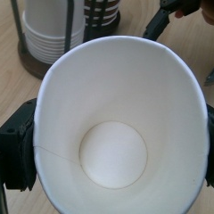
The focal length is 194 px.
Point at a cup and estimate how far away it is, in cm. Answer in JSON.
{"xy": [122, 134], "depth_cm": 13.2}
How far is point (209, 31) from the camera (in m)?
0.368
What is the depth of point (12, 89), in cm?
24.4
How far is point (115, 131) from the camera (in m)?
0.134
